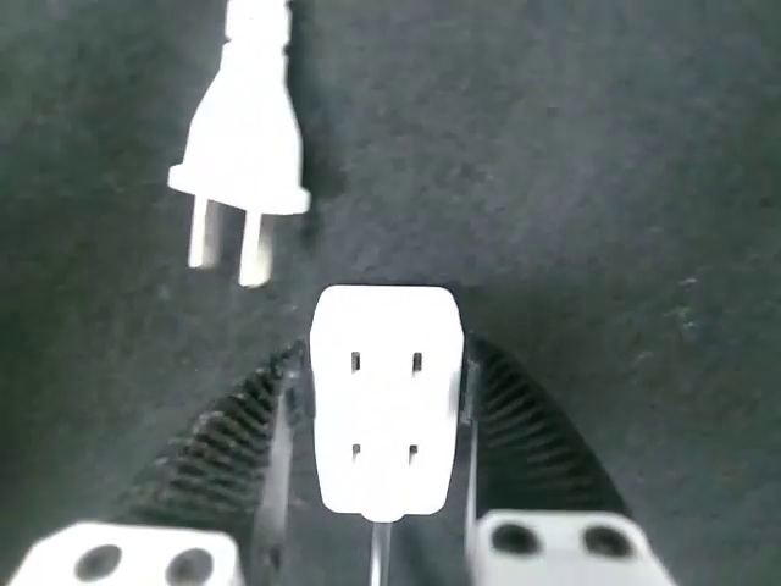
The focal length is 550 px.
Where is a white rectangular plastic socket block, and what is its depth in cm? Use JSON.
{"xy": [386, 344], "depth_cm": 11.6}
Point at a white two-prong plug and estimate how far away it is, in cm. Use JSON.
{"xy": [242, 155], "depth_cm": 9.7}
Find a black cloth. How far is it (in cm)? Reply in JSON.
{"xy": [563, 161], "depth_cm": 10.7}
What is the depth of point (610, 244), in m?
0.113
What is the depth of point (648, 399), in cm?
12.7
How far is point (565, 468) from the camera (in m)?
0.090
